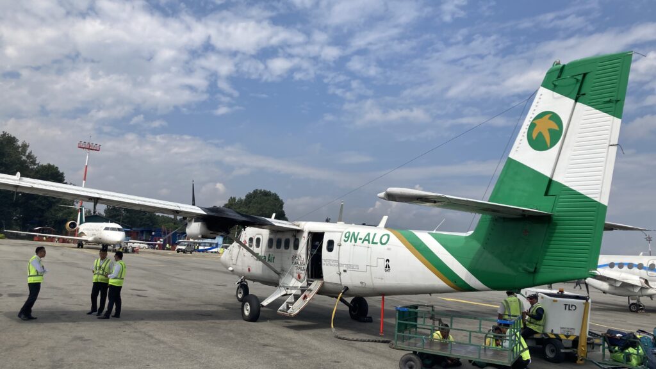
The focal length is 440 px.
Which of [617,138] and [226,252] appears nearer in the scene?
[617,138]

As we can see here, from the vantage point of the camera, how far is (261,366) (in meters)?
8.18

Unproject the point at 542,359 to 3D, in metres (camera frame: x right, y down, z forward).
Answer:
(5.19, 4.23, 10.66)

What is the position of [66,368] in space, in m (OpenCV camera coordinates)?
(-4.43, 3.12, 7.48)

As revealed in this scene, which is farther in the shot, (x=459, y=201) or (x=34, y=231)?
(x=34, y=231)

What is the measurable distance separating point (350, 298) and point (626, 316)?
13576mm

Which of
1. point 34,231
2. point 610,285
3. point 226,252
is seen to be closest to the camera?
point 226,252

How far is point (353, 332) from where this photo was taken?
40.2ft

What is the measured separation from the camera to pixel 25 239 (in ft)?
250

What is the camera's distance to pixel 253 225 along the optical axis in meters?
13.5

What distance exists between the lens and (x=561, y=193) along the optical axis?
8.37m

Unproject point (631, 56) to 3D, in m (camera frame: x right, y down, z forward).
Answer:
(5.41, -2.29, 7.85)

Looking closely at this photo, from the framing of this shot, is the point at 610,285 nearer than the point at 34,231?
Yes

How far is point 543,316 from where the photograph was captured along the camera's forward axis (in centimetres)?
1060

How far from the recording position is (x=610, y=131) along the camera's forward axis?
8.00 m

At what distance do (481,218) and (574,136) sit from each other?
97.8 inches

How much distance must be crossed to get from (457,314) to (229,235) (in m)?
7.27

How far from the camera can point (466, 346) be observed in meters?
8.58

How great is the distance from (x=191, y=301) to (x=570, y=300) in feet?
41.1

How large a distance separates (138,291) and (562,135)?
16592 mm

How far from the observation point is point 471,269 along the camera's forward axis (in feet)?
31.3

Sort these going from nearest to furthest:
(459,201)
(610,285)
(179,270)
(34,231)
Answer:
1. (459,201)
2. (610,285)
3. (179,270)
4. (34,231)

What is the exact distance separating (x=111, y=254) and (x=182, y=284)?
2618 cm
